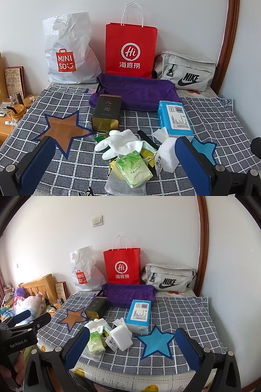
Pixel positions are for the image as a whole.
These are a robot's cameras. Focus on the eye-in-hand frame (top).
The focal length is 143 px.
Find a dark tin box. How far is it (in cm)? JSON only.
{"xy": [106, 113], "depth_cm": 40.9}
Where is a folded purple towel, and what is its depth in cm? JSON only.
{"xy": [136, 91], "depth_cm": 62.8}
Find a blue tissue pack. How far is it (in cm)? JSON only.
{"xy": [174, 119], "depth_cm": 40.7}
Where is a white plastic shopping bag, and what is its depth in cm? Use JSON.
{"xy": [69, 53], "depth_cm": 53.6}
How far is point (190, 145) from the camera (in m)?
0.089
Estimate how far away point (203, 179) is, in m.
0.061
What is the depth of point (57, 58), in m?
0.564
